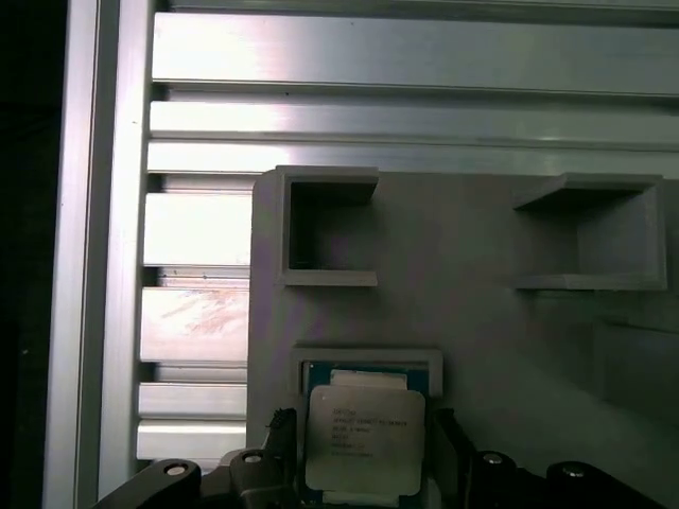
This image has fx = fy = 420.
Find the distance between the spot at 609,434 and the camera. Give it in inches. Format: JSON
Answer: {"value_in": 6.7}
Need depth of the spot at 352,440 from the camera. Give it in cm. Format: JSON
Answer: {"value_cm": 15.1}
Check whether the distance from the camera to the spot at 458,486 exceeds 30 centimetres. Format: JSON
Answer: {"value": false}
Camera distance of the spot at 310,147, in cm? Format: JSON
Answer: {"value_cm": 18.1}
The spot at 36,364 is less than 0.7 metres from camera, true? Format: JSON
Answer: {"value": false}
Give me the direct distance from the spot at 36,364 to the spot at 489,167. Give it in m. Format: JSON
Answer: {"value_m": 1.168}
